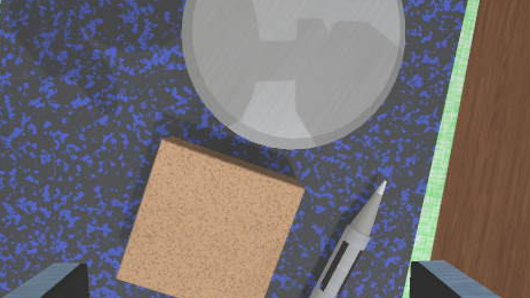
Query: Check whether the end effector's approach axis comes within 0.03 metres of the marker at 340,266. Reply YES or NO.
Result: NO
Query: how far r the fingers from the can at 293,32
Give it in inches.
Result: 3.2 inches.
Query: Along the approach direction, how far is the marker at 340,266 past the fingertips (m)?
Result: 0.108 metres ahead.
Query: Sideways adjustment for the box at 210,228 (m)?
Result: Around 0.024 metres left.
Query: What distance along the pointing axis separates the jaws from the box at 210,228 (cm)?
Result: That'd be 9.0 centimetres.
